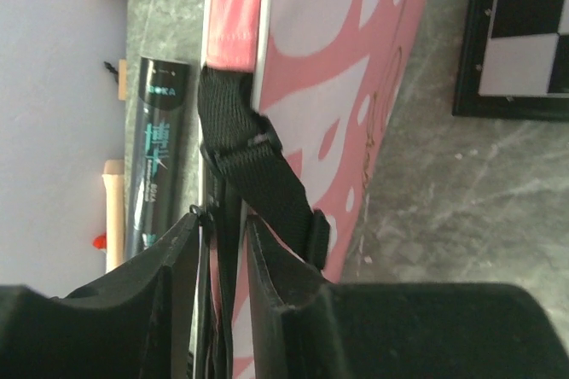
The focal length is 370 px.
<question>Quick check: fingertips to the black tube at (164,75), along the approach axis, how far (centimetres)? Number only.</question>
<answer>33.6</answer>
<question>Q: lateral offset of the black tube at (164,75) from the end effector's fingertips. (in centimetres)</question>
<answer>left: 9.1</answer>
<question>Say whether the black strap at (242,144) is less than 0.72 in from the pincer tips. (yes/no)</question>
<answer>no</answer>
